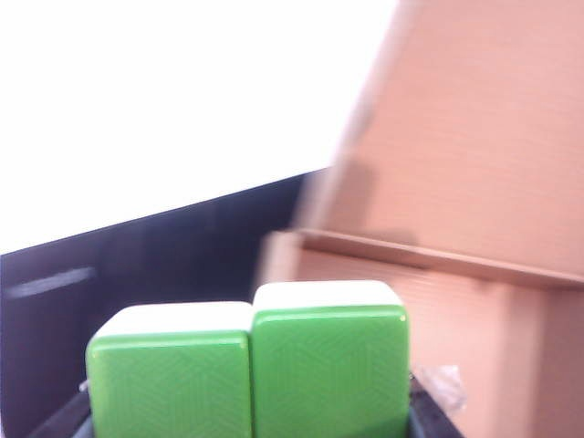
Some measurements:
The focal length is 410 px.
- Say whether the surface at <288, 192> is located less than 11 centimeters from the camera that shot this.
- no
- Give me the depth of the surface at <215, 213>.
- That's 24.3 centimeters.
- Please tell me the depth of the surface at <494, 366> as seen from the camera.
- That's 27.3 centimeters.
- Calculate the distance from the surface at <314, 89> to the surface at <494, 366>.
- That's roughly 21.5 centimeters.
- Which of the two, the surface at <314, 89> or the surface at <461, 95>, is further from the camera?
- The more distant is the surface at <314, 89>.
- Tell me the distance between the camera and the surface at <47, 403>.
- Close to 21.4 centimeters.
- Camera distance of the surface at <495, 192>?
- The camera is 20.5 centimeters from the surface at <495, 192>.
